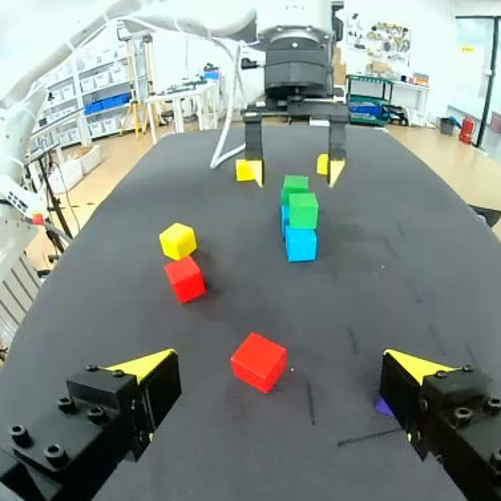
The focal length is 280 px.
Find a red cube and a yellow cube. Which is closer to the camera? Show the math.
Red cube: at (185, 278), depth ≈ 25.2 cm
Yellow cube: at (180, 238), depth ≈ 29.9 cm
Compare the depths: 25.2 < 29.9
Closer: red cube
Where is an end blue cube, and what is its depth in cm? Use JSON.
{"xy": [300, 239], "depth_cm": 30.3}
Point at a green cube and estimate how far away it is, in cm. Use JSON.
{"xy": [303, 206], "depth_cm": 29.5}
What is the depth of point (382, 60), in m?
3.678
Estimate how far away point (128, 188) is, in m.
0.472
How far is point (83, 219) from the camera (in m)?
1.815
